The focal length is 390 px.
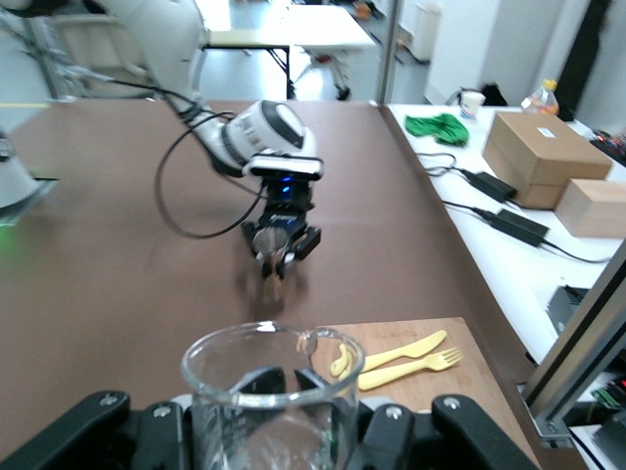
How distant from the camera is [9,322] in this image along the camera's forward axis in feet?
1.946

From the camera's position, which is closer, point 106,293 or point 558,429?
point 558,429

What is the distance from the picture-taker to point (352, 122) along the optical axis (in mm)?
1289

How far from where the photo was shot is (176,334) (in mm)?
586

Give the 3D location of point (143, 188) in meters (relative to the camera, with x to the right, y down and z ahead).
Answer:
(-0.403, -0.111, 0.915)

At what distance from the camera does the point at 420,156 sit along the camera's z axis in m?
1.109

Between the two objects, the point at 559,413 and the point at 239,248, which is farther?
the point at 239,248

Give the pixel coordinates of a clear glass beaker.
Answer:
[273, 395]

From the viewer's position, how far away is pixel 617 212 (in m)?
0.790

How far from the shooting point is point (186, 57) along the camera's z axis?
0.621 metres

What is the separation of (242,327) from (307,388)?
0.036 meters

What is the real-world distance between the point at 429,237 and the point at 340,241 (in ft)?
0.616

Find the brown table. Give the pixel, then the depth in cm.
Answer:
(116, 254), 72.5 cm

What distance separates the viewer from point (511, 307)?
65.2 centimetres

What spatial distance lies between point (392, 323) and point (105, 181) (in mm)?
762

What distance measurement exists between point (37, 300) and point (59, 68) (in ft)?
3.527

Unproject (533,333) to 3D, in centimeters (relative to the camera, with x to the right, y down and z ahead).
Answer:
(35.4, 15.8, 60.7)

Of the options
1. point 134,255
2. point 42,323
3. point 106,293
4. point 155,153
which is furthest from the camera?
point 155,153

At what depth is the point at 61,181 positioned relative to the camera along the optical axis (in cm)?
92.6
